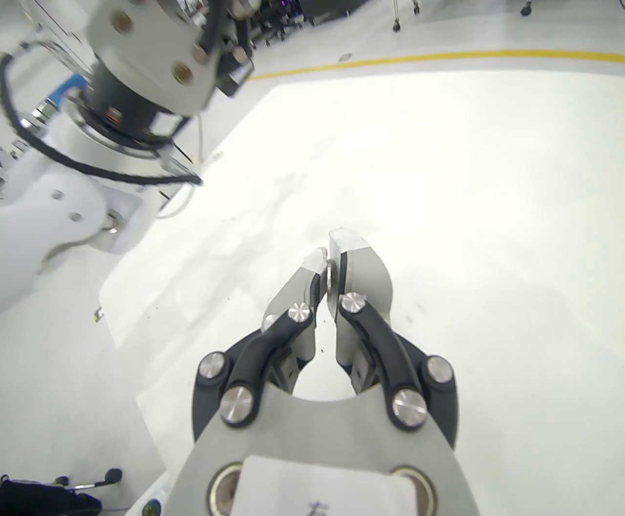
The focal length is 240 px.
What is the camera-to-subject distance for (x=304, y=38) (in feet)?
11.381

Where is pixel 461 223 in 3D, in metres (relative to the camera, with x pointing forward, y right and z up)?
(0.210, 0.137, 0.017)

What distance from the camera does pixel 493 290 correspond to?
0.565 feet

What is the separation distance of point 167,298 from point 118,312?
112 mm

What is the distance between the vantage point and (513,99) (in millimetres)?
258

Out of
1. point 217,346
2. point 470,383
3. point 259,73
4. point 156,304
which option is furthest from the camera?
point 259,73

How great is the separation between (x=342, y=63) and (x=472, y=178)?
273.2 cm

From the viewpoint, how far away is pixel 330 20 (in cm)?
352.3

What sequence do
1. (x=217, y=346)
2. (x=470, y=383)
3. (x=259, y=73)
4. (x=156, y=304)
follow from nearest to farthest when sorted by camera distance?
(x=470, y=383) < (x=217, y=346) < (x=156, y=304) < (x=259, y=73)

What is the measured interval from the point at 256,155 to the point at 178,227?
194mm

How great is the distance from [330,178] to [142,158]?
8.39 inches

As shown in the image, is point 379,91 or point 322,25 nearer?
point 379,91

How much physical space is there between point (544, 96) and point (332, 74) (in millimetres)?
2518

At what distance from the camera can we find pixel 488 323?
0.535ft

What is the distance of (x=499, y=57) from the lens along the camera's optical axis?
1.357m

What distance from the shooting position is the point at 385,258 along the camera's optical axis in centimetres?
22.4

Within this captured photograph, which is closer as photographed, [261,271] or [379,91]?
[261,271]

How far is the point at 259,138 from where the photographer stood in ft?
1.535

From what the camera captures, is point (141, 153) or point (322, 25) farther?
point (322, 25)

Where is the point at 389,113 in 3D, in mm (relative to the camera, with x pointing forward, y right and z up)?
(341, 117, 190)

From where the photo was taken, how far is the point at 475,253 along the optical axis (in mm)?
191

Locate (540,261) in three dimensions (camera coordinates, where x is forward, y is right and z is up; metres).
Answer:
(0.168, 0.175, -0.015)

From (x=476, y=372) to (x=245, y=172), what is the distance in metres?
0.413
